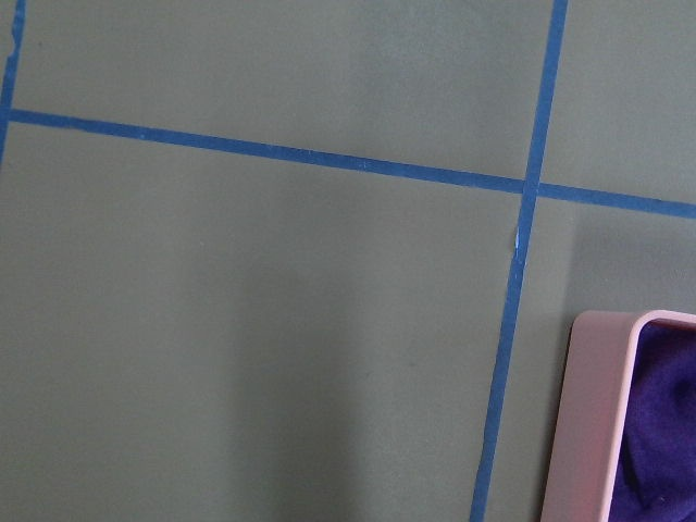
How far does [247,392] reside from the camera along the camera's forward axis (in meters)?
0.374

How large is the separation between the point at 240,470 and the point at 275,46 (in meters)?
0.317

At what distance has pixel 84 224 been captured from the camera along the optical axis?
383 millimetres

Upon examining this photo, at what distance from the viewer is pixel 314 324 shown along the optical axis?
1.218 feet

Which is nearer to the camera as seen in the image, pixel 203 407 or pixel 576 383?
pixel 576 383

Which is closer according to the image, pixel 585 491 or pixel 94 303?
pixel 585 491

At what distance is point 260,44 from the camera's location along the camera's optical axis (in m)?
0.376

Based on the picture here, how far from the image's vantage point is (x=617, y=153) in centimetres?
35.8

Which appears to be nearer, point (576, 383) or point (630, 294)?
point (576, 383)

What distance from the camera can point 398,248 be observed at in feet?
1.206

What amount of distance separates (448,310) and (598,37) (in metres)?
0.224

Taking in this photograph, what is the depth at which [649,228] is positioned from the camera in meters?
0.356

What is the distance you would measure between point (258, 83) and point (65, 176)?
0.164 metres

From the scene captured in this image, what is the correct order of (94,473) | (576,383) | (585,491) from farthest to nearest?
(94,473)
(576,383)
(585,491)

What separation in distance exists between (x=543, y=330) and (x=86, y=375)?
342 mm

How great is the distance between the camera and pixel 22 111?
38.8 centimetres

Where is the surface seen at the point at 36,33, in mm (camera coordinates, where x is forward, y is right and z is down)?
(388, -243, -175)

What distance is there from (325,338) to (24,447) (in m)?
0.248

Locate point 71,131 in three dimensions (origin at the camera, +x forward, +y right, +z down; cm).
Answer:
(38.5, -21.3, -9.8)

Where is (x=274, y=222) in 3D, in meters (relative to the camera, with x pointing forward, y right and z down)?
(0.374, -0.056, -0.028)

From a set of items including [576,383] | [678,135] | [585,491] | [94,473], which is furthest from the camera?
[94,473]

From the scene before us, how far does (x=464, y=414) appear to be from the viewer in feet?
1.193

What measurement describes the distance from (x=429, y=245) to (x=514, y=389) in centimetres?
12.1
